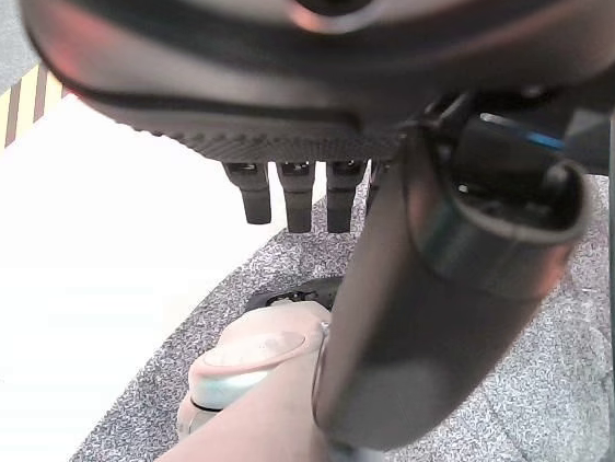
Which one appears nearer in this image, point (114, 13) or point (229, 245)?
point (114, 13)

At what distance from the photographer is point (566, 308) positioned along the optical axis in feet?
1.73

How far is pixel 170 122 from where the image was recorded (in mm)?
68

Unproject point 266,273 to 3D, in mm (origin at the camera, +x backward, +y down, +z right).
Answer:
(-530, 69, -66)

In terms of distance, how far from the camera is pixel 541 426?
0.49 metres

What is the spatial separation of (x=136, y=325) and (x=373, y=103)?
0.55 m

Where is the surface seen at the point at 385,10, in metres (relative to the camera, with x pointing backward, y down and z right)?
(-0.049, -0.032, 0.011)

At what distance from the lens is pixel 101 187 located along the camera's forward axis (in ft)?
1.78

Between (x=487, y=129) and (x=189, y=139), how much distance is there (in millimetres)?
61

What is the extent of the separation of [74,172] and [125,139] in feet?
0.32

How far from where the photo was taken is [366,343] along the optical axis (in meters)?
0.09

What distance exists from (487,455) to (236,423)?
0.55 m

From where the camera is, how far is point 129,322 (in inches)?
19.99

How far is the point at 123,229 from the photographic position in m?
0.53

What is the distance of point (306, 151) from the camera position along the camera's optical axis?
3.21 inches

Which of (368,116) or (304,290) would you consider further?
(304,290)

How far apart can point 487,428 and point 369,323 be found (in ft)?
1.84

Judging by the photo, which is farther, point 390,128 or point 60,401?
point 60,401

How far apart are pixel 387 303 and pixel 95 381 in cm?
57.5

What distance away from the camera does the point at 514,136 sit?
5.7cm

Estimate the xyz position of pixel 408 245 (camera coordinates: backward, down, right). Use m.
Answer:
(-0.067, 0.003, 0.021)
